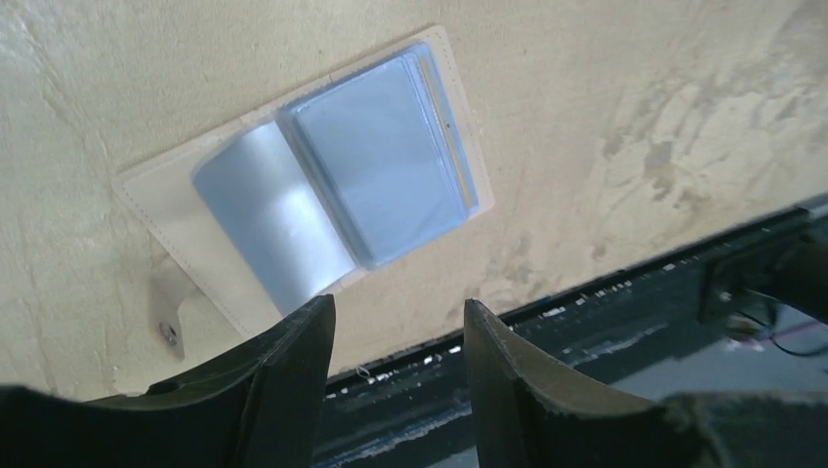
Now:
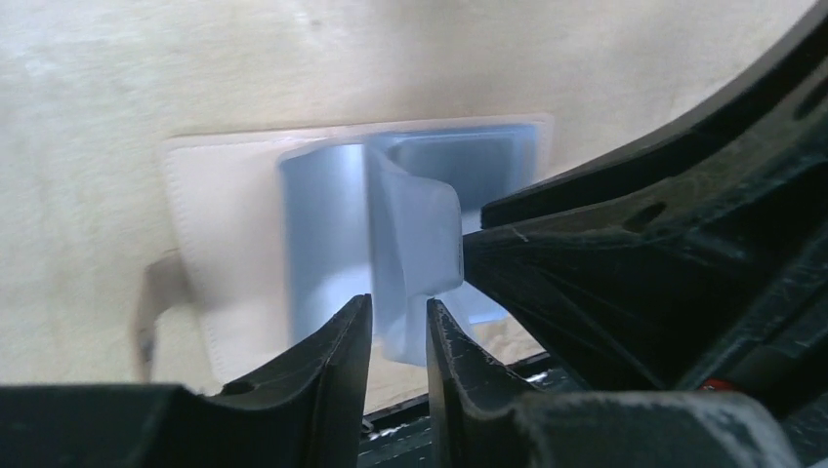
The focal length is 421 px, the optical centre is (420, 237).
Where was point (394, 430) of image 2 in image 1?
[388, 375]
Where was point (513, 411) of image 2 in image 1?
on the gripper
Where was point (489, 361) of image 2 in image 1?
on the gripper
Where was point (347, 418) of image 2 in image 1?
on the gripper
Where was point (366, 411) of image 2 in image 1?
[365, 361]
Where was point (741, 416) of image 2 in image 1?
on the gripper
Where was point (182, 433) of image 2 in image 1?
on the gripper
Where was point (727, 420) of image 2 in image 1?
on the gripper
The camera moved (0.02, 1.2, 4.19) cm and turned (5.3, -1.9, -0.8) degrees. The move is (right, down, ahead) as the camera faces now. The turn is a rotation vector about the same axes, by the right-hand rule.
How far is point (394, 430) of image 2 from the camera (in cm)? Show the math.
Same point in image 1: (388, 375)
Lens distortion: small
Without the rotation = (388, 375) rotated by (-5.3, 1.9, 0.8) degrees = (399, 419)
Disparity in y = 419 - 430 = -11 px
Pixels from centre = 419 - 237 = 182 px
Depth = (focal length × move down - pixels from centre × move ahead) / disparity = (421 × 1.2 - 182 × 4.19) / (-11) = (505.2 - 762.58) / (-11) = -257.38 / (-11) = 23.4 cm
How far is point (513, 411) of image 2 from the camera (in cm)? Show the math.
Same point in image 1: it moves with the camera, so can't triangulate
Depth ≈ 3.8 cm
